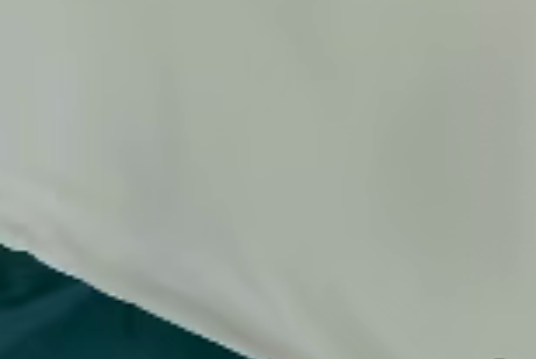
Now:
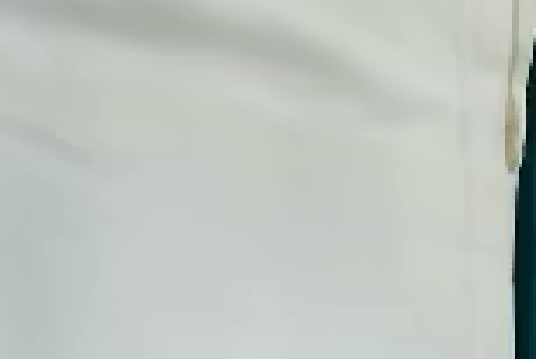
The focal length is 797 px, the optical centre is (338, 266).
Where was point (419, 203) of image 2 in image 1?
out of view
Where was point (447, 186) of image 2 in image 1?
out of view
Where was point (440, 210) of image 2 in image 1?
out of view
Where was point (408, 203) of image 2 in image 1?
out of view
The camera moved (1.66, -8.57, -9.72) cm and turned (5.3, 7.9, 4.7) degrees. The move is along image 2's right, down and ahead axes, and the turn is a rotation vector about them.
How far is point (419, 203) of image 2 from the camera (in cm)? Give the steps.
In image 1: out of view, so can't triangulate
Depth ≈ 33.7 cm
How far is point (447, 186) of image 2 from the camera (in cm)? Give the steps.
In image 1: out of view, so can't triangulate
Depth ≈ 33.0 cm
